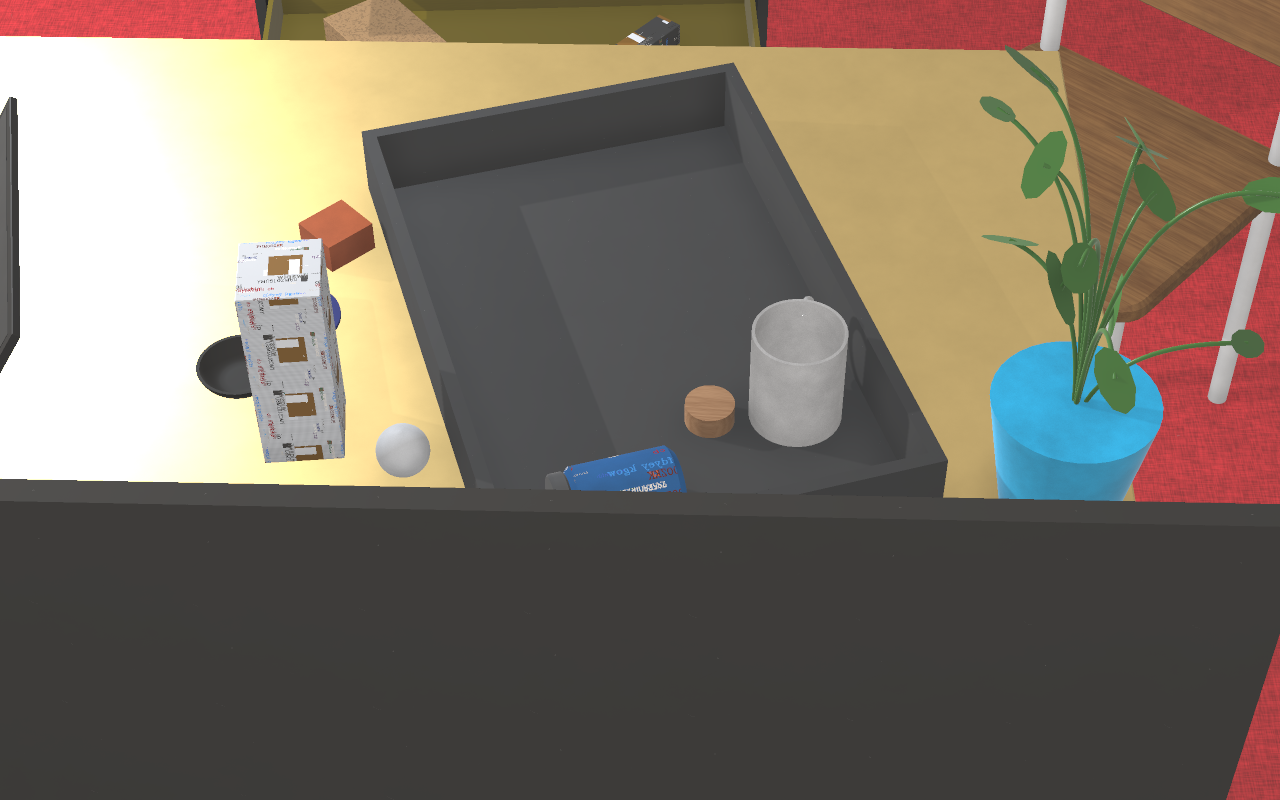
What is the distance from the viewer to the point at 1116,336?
2801 mm

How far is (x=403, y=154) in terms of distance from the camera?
224.7cm

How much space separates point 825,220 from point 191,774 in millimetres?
910

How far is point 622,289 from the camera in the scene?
7.098ft

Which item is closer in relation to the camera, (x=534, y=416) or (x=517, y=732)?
(x=517, y=732)

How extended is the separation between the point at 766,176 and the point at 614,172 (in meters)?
0.170

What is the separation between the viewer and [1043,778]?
1.642 meters

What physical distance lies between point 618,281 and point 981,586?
77.3 centimetres

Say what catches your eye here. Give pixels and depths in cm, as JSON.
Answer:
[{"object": "cylinder", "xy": [709, 411], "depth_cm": 201.3}, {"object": "ball", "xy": [402, 450], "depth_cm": 195.7}]

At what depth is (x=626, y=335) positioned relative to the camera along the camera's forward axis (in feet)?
6.946

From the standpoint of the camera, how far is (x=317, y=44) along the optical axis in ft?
8.063

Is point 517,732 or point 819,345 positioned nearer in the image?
point 517,732

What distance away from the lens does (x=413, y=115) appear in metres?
2.366

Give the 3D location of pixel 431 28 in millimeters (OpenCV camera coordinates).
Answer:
(-338, -602, 3533)

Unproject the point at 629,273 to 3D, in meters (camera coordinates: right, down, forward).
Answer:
(-0.010, -0.127, 2.180)

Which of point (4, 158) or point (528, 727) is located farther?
point (4, 158)

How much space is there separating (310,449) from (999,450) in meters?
0.623

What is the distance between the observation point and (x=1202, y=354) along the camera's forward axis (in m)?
3.360
